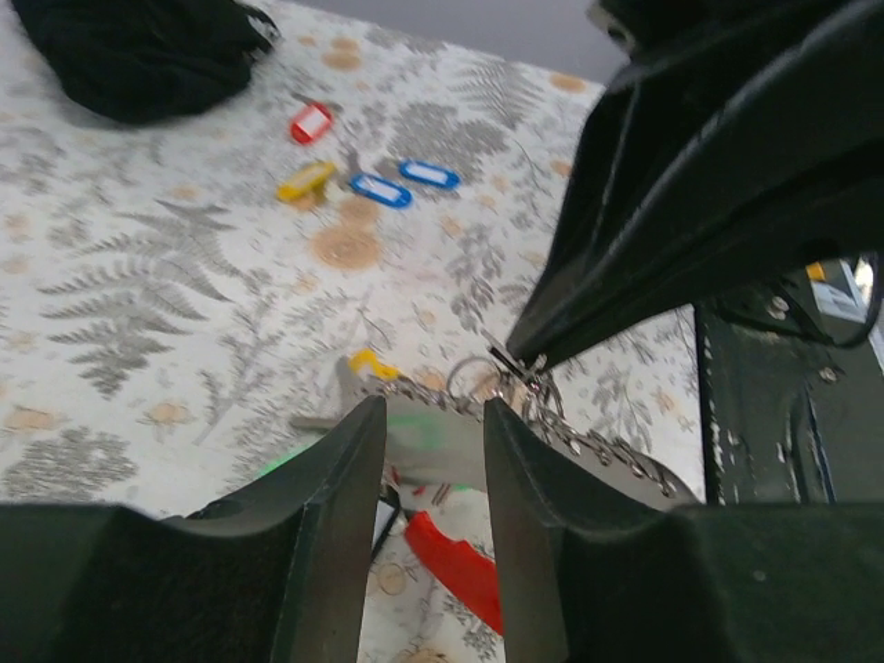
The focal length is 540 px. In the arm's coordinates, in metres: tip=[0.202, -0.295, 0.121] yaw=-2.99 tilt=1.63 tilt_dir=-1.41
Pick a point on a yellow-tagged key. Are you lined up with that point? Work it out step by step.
Yellow-tagged key: pixel (305, 180)
Going straight down, the gripper lands at: (397, 556)
Error right in the picture ≈ -0.079 m
Error up in the picture ≈ 0.248 m
Picture right, in the arm's axes = (cos(yaw), sin(yaw)) = (cos(-2.99), sin(-2.99)) = (-0.989, -0.151)
Picture up, in the arm's axes = (-sin(yaw), cos(yaw)) = (0.151, -0.989)
Move = error right * picture right + error up * picture up = -0.079 * (-0.989, -0.151) + 0.248 * (0.151, -0.989) = (0.116, -0.233) m
Goal = tip + move = (0.202, -0.295) + (0.116, -0.233) = (0.318, -0.528) m
Length of the move = sqrt(0.116^2 + (-0.233)^2) = 0.260 m
Lined up (within 0.02 m)? 0.260 >= 0.02, so no
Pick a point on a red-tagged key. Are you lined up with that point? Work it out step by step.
Red-tagged key: pixel (311, 123)
Going straight down, the gripper lands at: (397, 556)
Error right in the picture ≈ -0.089 m
Error up in the picture ≈ 0.328 m
Picture right, in the arm's axes = (cos(yaw), sin(yaw)) = (cos(-2.99), sin(-2.99)) = (-0.989, -0.151)
Picture up, in the arm's axes = (-sin(yaw), cos(yaw)) = (0.151, -0.989)
Move = error right * picture right + error up * picture up = -0.089 * (-0.989, -0.151) + 0.328 * (0.151, -0.989) = (0.138, -0.311) m
Goal = tip + move = (0.202, -0.295) + (0.138, -0.311) = (0.340, -0.606) m
Length of the move = sqrt(0.138^2 + (-0.311)^2) = 0.340 m
Lined up (within 0.02 m)? 0.340 >= 0.02, so no
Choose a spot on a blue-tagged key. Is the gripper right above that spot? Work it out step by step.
Blue-tagged key: pixel (376, 191)
Going straight down, the gripper lands at: (397, 556)
Error right in the picture ≈ -0.031 m
Error up in the picture ≈ 0.256 m
Picture right, in the arm's axes = (cos(yaw), sin(yaw)) = (cos(-2.99), sin(-2.99)) = (-0.989, -0.151)
Picture up, in the arm's axes = (-sin(yaw), cos(yaw)) = (0.151, -0.989)
Move = error right * picture right + error up * picture up = -0.031 * (-0.989, -0.151) + 0.256 * (0.151, -0.989) = (0.069, -0.249) m
Goal = tip + move = (0.202, -0.295) + (0.069, -0.249) = (0.271, -0.544) m
Length of the move = sqrt(0.069^2 + (-0.249)^2) = 0.258 m
Lined up (within 0.02 m)? 0.258 >= 0.02, so no
